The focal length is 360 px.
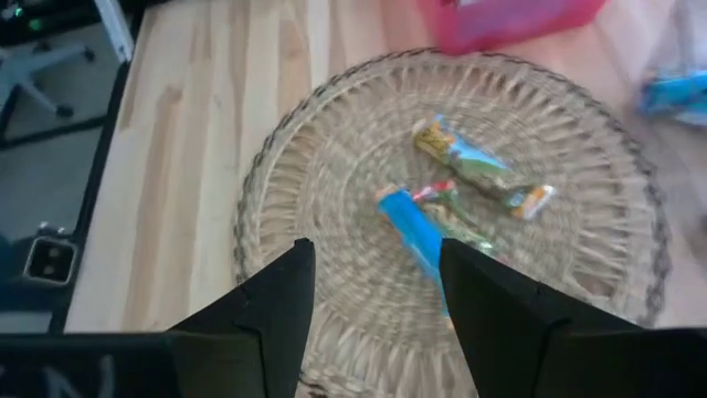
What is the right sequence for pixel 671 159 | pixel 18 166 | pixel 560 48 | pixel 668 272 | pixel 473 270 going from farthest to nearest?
1. pixel 18 166
2. pixel 560 48
3. pixel 671 159
4. pixel 668 272
5. pixel 473 270

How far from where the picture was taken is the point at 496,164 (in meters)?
0.30

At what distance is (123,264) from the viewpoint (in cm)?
37.8

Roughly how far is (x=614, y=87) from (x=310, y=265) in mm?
376

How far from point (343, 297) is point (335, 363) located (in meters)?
0.05

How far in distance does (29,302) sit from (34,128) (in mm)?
2063

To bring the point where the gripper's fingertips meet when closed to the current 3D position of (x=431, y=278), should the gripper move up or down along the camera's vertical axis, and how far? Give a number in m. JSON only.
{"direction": "down", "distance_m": 0.049}

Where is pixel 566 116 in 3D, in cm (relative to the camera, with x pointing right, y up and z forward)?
(20.0, 7.3, 33.1)

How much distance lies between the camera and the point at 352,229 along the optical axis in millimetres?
332

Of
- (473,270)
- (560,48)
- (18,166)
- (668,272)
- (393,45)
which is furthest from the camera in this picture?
(18,166)

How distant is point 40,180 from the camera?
5.594ft

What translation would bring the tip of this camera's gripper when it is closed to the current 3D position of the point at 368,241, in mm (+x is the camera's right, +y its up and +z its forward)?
(5, -23, 215)

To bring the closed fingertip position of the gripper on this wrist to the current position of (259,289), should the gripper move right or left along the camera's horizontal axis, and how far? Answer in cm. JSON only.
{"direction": "left", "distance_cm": 2.9}

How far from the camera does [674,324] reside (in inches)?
9.87

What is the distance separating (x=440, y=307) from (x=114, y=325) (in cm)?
31.2

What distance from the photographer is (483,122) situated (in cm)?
34.7

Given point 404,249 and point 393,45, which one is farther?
point 393,45

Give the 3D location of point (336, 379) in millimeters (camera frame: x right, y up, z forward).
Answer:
(-11, -145, 283)

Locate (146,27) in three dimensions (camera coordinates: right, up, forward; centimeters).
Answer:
(-31.8, 26.2, 55.5)

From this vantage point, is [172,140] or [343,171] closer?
[343,171]

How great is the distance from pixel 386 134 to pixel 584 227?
0.632 feet

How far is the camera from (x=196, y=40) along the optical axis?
0.51m

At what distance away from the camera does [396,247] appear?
0.32m

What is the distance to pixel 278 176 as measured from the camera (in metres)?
0.38

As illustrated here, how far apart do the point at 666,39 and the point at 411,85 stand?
24.7 cm

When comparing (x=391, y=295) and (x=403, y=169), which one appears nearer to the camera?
(x=391, y=295)

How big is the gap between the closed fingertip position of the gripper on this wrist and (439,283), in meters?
0.19
